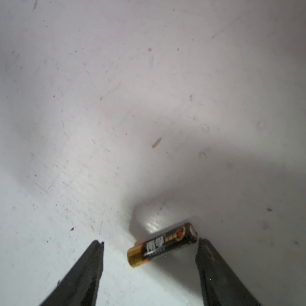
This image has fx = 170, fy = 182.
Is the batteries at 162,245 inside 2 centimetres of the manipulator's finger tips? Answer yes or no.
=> Yes
